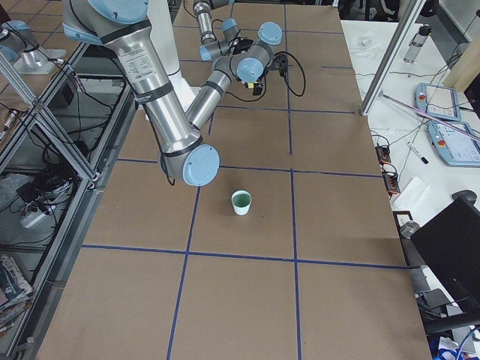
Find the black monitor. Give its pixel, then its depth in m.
(447, 246), 0.839 m
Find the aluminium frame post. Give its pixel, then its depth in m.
(412, 13), 1.016 m
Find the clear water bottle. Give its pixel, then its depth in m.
(418, 40), 1.814 m
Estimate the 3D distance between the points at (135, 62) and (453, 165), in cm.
151.3
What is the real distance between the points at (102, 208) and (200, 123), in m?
0.569
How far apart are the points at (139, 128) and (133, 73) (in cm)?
80.2
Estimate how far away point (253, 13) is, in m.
2.074
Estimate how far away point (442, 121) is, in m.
1.523
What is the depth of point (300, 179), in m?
1.215
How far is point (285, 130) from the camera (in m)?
1.380
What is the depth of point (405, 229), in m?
1.086
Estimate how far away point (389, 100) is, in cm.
165.3
